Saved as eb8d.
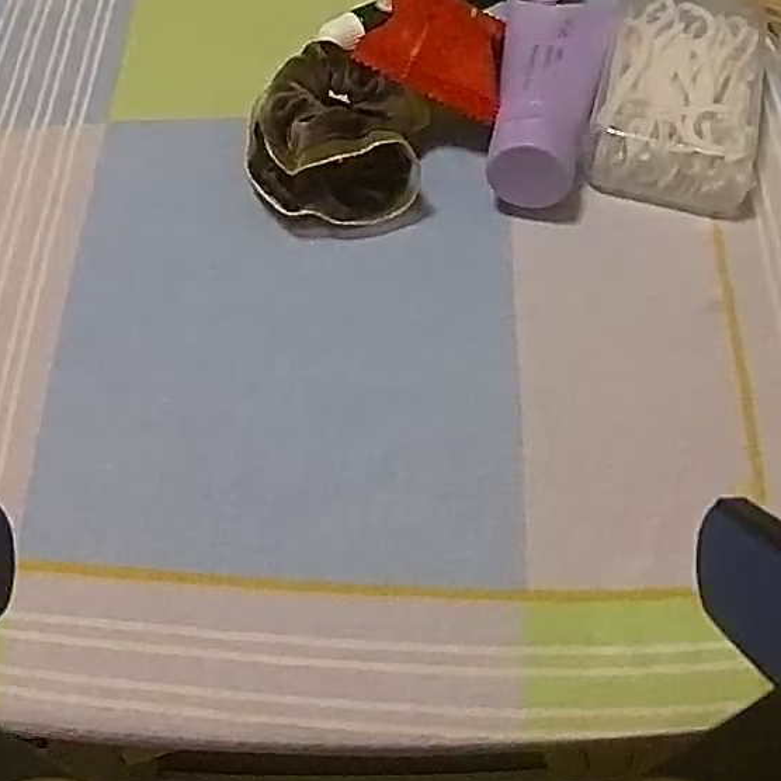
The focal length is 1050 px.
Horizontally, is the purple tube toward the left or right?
Right.

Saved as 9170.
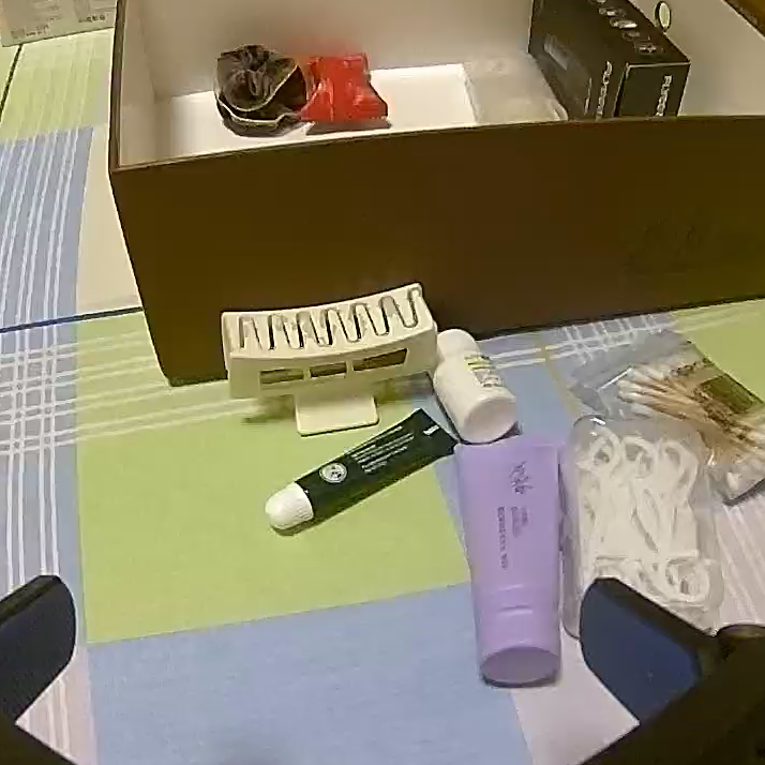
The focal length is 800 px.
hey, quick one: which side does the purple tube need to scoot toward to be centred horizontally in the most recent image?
Left.

